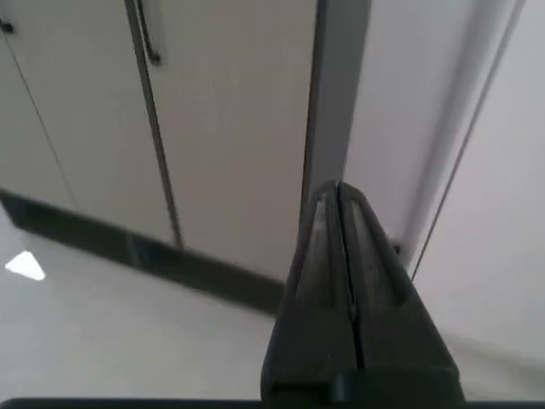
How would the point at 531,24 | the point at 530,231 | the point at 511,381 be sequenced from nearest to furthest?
the point at 531,24
the point at 530,231
the point at 511,381

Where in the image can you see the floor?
[81,330]

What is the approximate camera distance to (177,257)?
807mm

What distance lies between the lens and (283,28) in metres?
0.387

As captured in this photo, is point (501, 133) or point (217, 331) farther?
point (217, 331)

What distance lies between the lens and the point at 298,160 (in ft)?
1.578

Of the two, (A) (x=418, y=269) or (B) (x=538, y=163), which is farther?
(A) (x=418, y=269)

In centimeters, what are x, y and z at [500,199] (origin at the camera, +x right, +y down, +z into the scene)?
(26.4, -0.6, 40.7)

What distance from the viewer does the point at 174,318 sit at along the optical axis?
2.438ft

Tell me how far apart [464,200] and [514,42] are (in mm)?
184

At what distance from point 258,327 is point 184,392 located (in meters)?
0.167

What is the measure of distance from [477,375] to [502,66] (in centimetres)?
54.3

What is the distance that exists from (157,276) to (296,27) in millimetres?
612

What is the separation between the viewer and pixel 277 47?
1.311 ft

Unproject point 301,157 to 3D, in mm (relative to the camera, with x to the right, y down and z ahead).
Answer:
(38, -60, 476)

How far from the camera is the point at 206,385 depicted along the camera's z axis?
2.143 feet

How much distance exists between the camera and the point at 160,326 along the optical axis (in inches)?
28.90

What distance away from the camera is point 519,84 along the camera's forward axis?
32.6 cm
